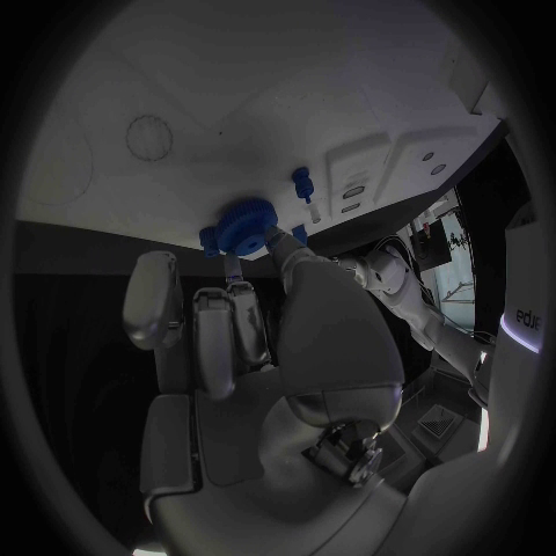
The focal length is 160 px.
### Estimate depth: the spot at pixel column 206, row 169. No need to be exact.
Approximately 9 centimetres.

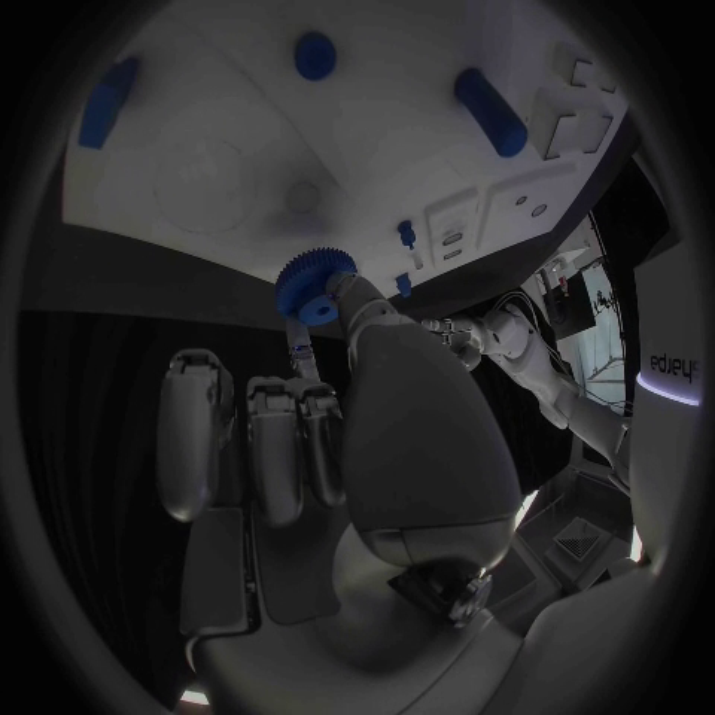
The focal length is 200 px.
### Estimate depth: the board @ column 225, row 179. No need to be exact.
Approximately 9 centimetres.

